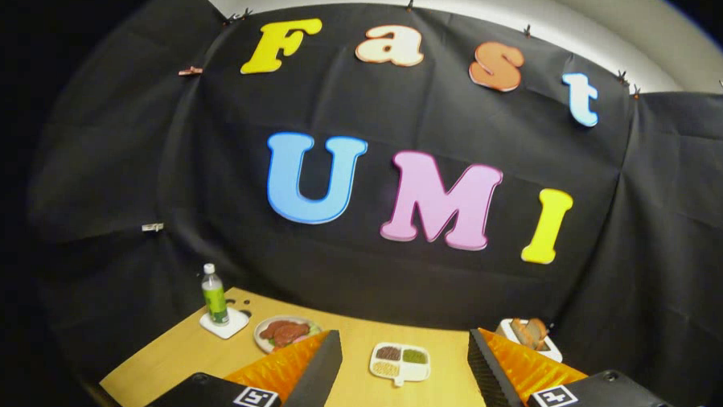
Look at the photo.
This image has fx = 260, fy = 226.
**Question:** Point to the bottle.
**Answer:** column 214, row 296

